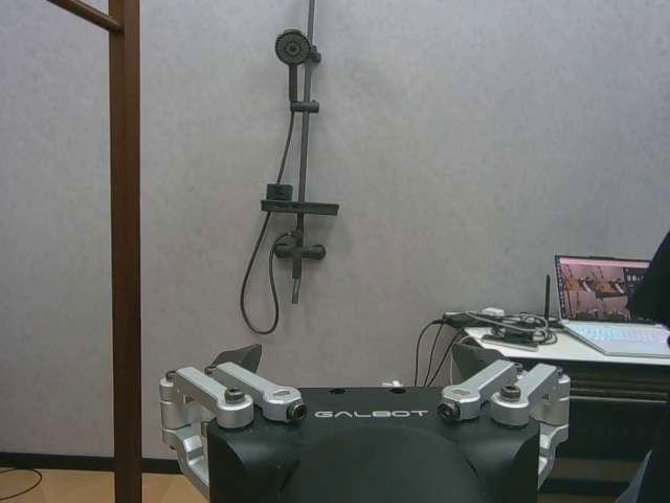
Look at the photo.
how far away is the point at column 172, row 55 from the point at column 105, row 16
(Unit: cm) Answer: 92.1 cm
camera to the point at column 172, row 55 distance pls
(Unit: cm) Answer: 152.2 cm
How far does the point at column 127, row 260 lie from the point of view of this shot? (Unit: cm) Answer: 77.4 cm
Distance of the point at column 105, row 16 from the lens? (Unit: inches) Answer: 27.4 in
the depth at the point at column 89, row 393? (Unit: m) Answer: 1.640 m
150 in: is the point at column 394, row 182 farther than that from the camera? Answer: no
